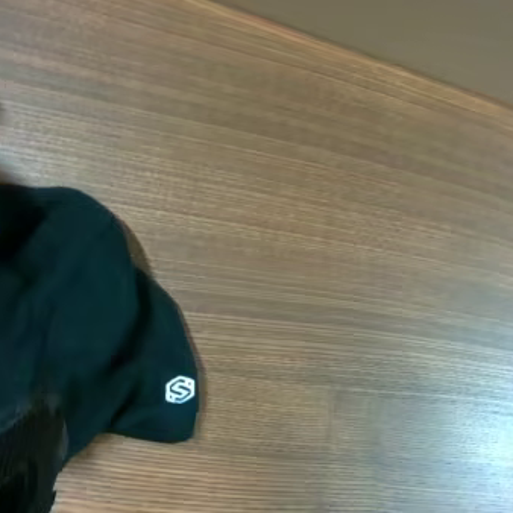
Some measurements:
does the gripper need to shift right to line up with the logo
No.
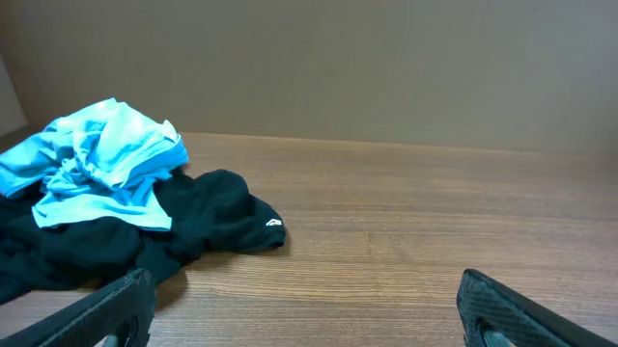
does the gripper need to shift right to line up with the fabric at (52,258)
No.
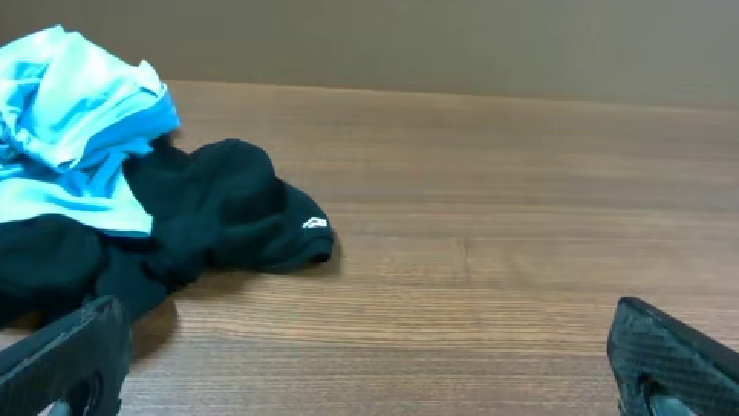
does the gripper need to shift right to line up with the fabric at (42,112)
No.
